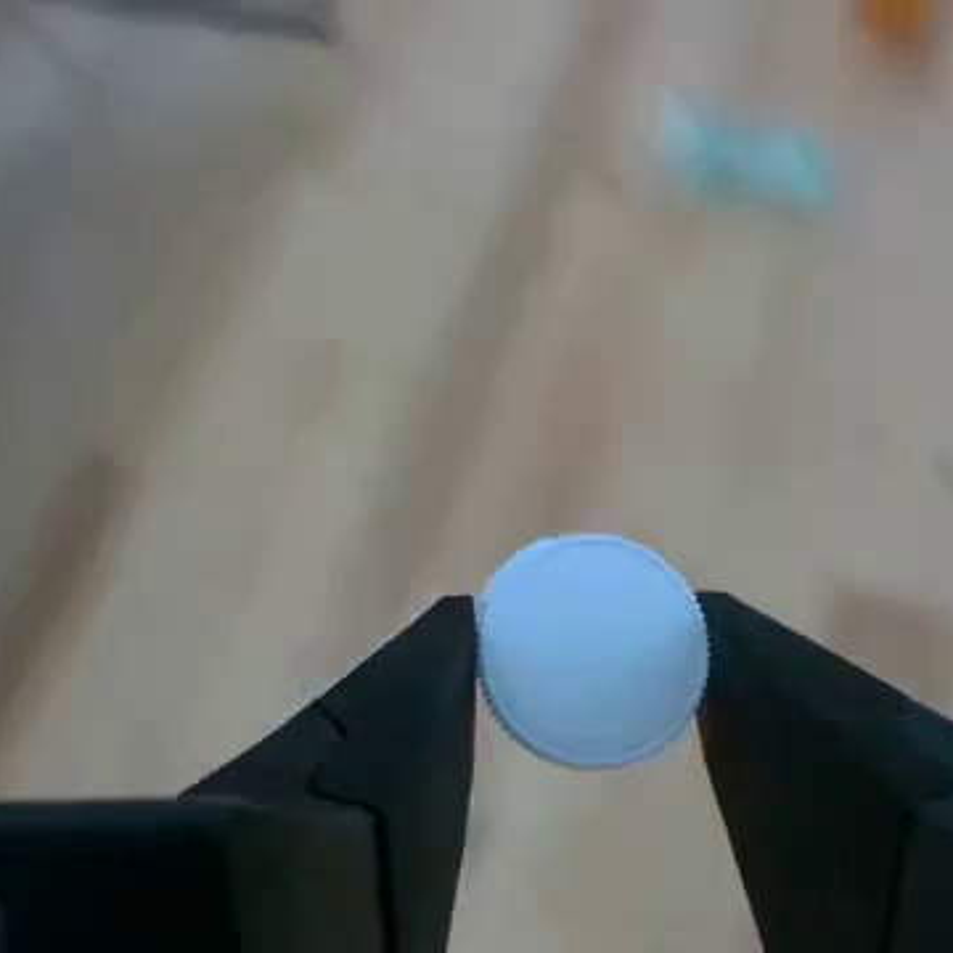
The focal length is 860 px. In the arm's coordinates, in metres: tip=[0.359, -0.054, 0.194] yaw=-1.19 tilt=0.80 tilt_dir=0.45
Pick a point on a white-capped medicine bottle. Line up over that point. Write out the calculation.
White-capped medicine bottle: at (591, 649)
Where the gripper would land: (583, 634)
Gap right in the image ≈ 0.001 m
Gap up in the image ≈ -0.006 m
Image right, in the arm's axes = (cos(yaw), sin(yaw)) = (cos(-1.19), sin(-1.19)) = (0.372, -0.928)
Image up, in the arm's axes = (-sin(yaw), cos(yaw)) = (0.928, 0.372)
Move = gap right × image right + gap up × image up = 0.001 × (0.372, -0.928) + (-0.006) × (0.928, 0.372) = (-0.005, -0.003) m
Target = tip + move = (0.359, -0.054) + (-0.005, -0.003) = (0.354, -0.057) m
Length of the move = √((-0.005)² + (-0.003)²) = 0.006 m
Lined up before moving (within 0.02 m)? 0.006 < 0.02, so yes
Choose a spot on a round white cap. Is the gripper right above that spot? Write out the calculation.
Round white cap: at (506, 660)
Where the gripper would land: (583, 634)
Gap right in the image ≈ -0.008 m
Gap up in the image ≈ -0.007 m
Image right, in the arm's axes = (cos(yaw), sin(yaw)) = (cos(-1.19), sin(-1.19)) = (0.372, -0.928)
Image up, in the arm's axes = (-sin(yaw), cos(yaw)) = (0.928, 0.372)
Move = gap right × image right + gap up × image up = -0.008 × (0.372, -0.928) + (-0.007) × (0.928, 0.372) = (-0.009, 0.005) m
Target = tip + move = (0.359, -0.054) + (-0.009, 0.005) = (0.350, -0.049) m
Length of the move = √((-0.009)² + 0.005²) = 0.010 m
Lined up (within 0.02 m)? 0.010 < 0.02, so yes
